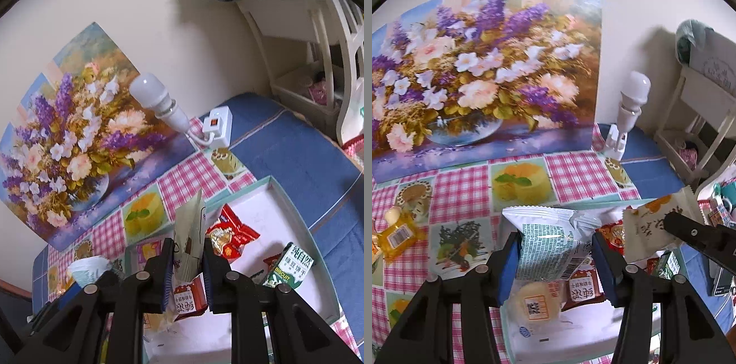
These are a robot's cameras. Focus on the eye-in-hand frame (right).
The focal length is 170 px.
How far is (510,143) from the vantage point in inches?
13.48

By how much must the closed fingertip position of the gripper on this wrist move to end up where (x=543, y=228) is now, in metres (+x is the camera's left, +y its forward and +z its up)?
(0.007, -0.025, 0.014)

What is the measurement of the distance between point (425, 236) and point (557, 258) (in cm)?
26.3

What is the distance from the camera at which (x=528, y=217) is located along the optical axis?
0.10 meters

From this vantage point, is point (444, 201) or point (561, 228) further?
point (444, 201)

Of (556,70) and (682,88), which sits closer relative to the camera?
(556,70)

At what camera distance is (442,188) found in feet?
0.97

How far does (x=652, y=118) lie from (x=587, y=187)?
1.319 feet

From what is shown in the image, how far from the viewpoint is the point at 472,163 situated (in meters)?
0.34

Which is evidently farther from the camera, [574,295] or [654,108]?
[654,108]

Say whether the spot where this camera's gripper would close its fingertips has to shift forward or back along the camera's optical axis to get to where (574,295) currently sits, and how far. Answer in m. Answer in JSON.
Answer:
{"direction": "forward", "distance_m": 0.051}

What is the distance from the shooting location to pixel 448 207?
27.0 cm

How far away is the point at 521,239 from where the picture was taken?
0.354ft

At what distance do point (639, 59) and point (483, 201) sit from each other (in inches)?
20.31

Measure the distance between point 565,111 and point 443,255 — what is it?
349mm

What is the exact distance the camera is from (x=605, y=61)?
0.34 meters

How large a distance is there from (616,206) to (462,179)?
299 millimetres

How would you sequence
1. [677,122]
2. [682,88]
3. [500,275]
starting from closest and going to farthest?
[500,275]
[682,88]
[677,122]

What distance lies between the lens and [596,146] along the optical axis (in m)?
0.42

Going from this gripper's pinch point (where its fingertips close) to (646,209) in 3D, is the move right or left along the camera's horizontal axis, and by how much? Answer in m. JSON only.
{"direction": "right", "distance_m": 0.095}

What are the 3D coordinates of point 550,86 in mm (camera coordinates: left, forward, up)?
(6, 294, 183)

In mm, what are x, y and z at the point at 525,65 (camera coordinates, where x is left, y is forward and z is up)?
(51, 259, 213)

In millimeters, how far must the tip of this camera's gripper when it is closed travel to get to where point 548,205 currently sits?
166

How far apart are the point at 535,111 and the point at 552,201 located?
17.7 cm

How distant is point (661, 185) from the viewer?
352mm

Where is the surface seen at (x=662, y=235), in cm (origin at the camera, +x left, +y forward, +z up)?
(-9.8, 12.7, -4.7)

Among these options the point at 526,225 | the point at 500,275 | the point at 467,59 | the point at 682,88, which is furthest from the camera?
the point at 682,88
